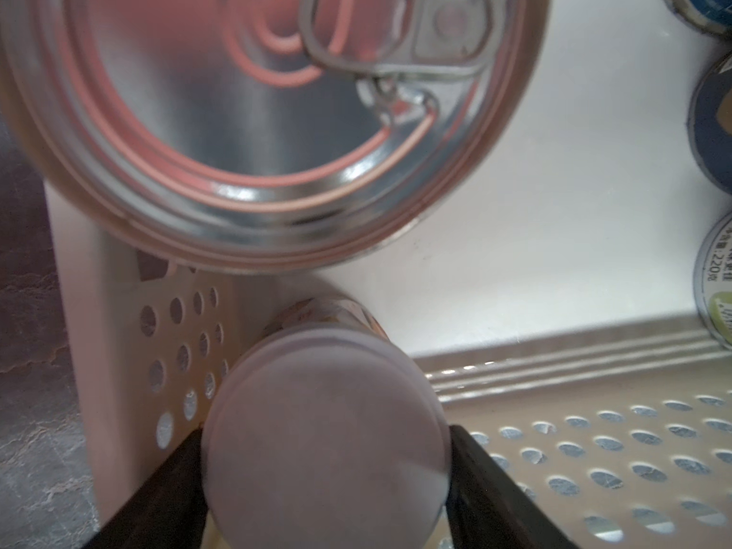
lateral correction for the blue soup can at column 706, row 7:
Right
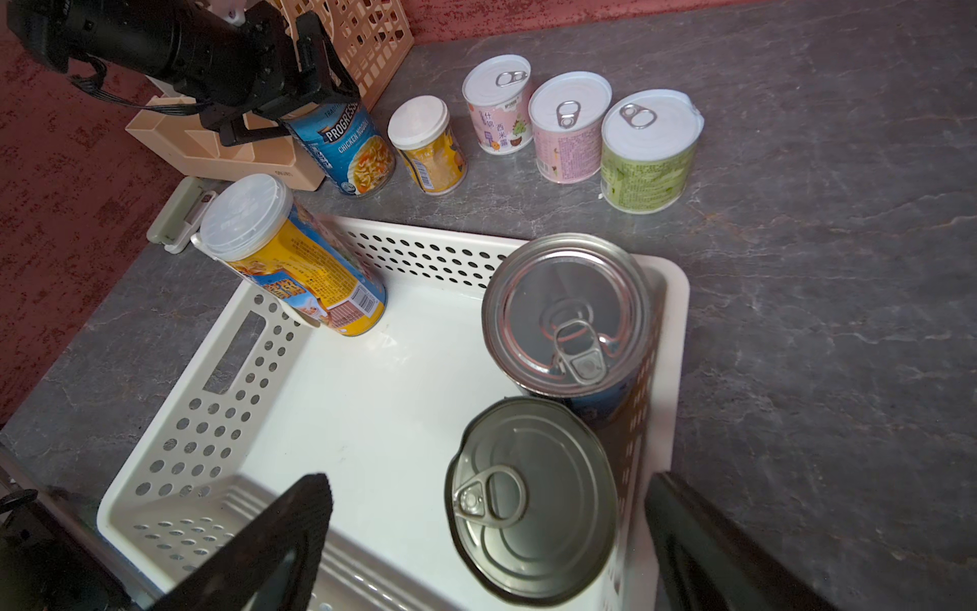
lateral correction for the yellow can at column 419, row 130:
Left
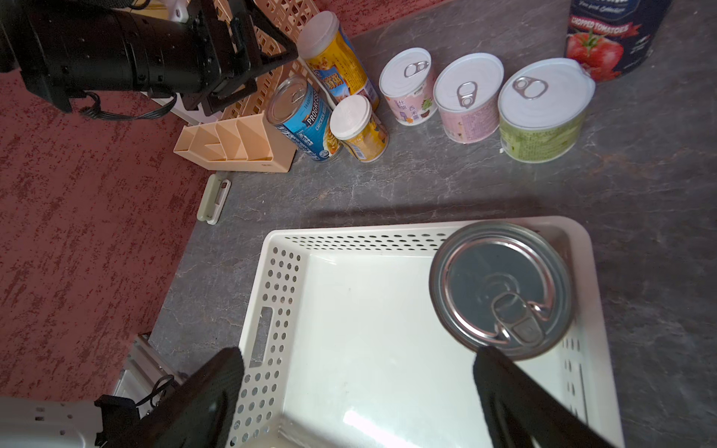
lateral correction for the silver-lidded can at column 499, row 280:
Right
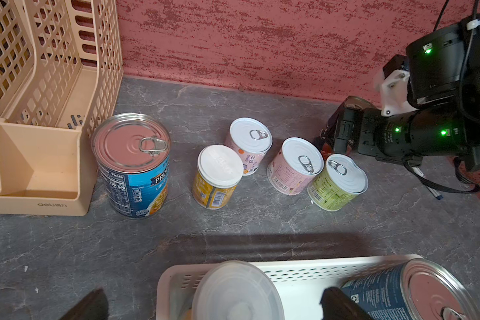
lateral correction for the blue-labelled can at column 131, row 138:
Left
